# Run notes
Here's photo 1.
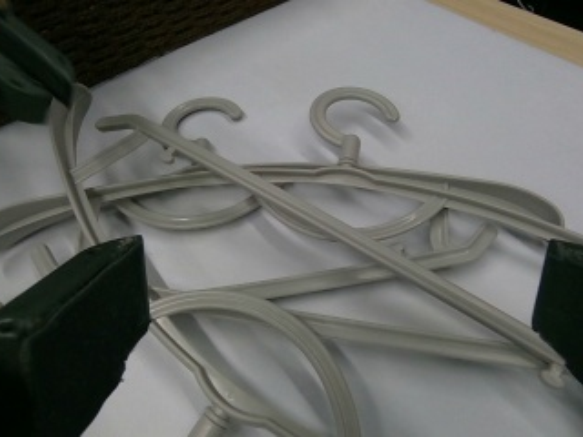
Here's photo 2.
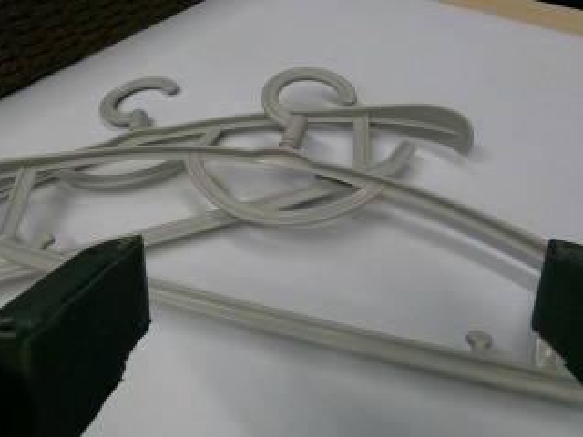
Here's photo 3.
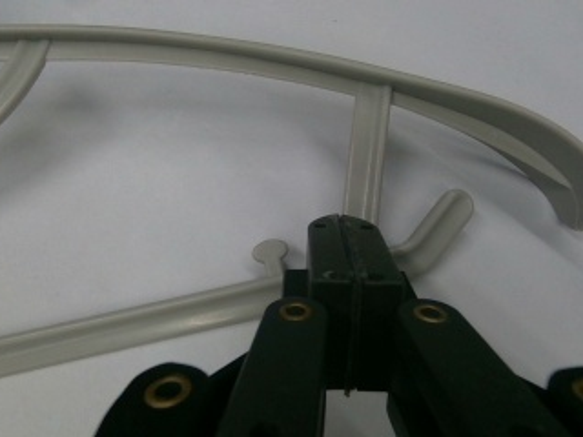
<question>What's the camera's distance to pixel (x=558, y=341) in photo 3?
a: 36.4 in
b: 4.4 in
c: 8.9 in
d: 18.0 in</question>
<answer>b</answer>
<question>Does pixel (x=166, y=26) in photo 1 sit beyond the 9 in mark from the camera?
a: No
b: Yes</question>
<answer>b</answer>
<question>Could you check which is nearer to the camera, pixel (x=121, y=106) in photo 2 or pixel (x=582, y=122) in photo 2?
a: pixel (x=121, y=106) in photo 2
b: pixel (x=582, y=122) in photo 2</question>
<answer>b</answer>
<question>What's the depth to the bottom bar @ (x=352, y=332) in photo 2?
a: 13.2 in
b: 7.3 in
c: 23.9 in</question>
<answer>b</answer>
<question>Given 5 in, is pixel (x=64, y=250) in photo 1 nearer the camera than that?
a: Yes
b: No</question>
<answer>b</answer>
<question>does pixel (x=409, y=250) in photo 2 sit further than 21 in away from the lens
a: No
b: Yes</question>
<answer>a</answer>
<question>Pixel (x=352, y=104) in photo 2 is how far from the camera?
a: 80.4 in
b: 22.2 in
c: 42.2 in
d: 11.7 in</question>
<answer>d</answer>
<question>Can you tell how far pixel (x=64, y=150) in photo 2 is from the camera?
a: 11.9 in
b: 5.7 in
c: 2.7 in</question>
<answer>a</answer>
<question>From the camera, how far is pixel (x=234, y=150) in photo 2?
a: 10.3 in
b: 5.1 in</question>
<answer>a</answer>
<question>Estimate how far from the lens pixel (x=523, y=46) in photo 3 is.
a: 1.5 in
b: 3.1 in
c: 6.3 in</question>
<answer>c</answer>
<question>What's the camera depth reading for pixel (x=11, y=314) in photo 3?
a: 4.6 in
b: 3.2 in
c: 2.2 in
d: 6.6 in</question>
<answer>a</answer>
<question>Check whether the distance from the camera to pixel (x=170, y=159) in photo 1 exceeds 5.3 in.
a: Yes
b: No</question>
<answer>a</answer>
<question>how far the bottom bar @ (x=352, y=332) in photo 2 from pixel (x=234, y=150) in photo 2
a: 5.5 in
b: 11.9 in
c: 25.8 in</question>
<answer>a</answer>
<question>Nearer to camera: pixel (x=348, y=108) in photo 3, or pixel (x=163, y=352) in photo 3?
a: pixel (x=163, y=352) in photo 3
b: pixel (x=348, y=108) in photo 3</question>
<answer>a</answer>
